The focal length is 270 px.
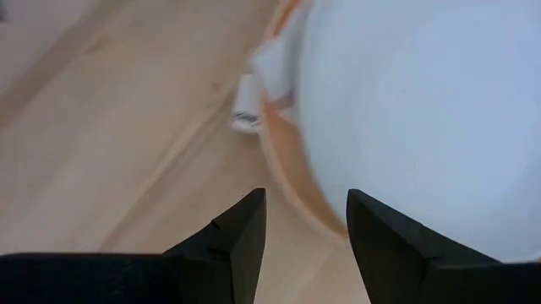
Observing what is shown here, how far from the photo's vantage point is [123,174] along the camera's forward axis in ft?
0.584

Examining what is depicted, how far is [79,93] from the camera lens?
17.8 centimetres

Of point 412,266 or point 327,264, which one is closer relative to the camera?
point 412,266

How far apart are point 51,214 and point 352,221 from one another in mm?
183

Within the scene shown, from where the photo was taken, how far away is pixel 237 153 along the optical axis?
0.626 feet

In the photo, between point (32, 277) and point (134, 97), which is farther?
point (134, 97)

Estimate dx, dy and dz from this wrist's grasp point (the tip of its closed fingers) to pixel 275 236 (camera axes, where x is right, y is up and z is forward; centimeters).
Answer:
(-0.8, -3.7, 8.0)

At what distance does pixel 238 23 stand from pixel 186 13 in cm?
3.7

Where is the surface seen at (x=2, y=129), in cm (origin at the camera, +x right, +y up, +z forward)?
(-16.9, 1.6, 16.9)

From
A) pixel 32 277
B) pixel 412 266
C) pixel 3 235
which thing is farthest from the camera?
pixel 3 235

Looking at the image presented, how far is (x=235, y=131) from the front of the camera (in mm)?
192

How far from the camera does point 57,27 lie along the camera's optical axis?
17.9cm

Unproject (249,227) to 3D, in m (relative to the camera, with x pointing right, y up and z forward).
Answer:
(-0.006, -0.020, 0.076)

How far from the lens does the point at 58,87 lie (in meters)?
0.176

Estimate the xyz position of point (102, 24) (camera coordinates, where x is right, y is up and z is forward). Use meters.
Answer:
(-0.116, 0.088, 0.184)

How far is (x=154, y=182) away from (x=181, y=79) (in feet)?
0.239

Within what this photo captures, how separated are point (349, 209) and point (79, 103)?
18.2 cm

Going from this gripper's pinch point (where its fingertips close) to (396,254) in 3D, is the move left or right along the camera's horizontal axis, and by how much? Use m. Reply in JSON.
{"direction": "right", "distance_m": 0.020}

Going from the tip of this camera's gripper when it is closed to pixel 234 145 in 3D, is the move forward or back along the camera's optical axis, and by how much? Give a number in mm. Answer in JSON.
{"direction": "forward", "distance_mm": 81}

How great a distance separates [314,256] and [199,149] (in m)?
0.109

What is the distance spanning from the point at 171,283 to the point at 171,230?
6.21 inches

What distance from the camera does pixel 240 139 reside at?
7.55 inches

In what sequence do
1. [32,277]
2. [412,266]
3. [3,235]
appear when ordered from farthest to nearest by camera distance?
1. [3,235]
2. [412,266]
3. [32,277]

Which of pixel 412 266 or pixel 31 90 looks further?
pixel 31 90

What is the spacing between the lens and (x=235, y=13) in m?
0.199

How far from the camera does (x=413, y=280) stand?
60mm

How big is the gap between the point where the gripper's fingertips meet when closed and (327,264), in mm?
107
